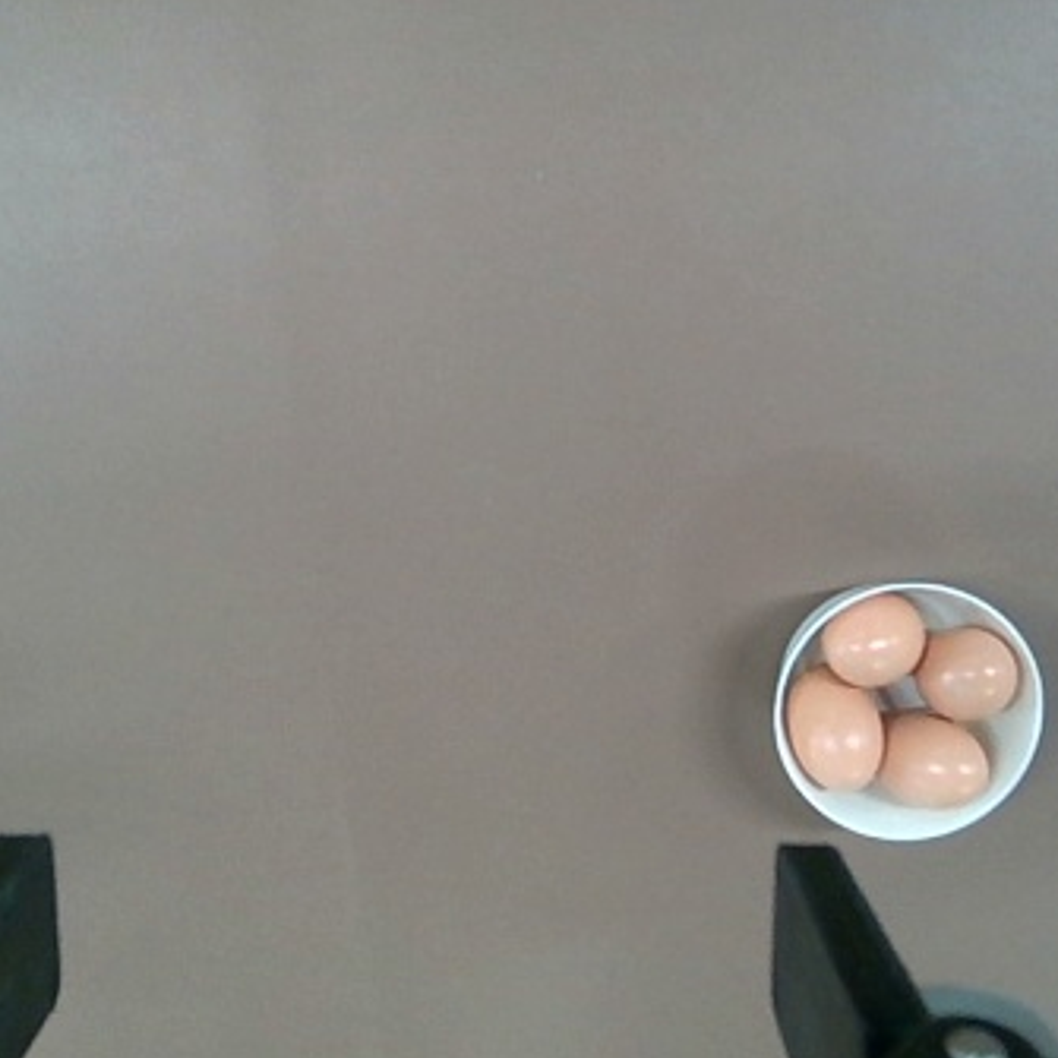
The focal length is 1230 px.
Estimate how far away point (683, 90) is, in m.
0.548
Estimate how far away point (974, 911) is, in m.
0.593
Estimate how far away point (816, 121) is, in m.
0.549
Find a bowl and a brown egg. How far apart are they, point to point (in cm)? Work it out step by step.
Bowl: pixel (945, 607), depth ≈ 55.3 cm
Brown egg: pixel (832, 718), depth ≈ 53.9 cm
Offset in the image plane ≈ 7.2 cm
Depth offset = 55.3 - 53.9 = 1.4 cm
Straight-line distance = √(offset in the image plane² + depth offset²) = √(7.2² + 1.4²) = 7.3 cm
